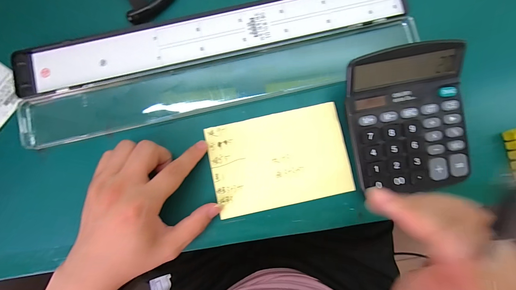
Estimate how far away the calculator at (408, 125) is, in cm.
23.1
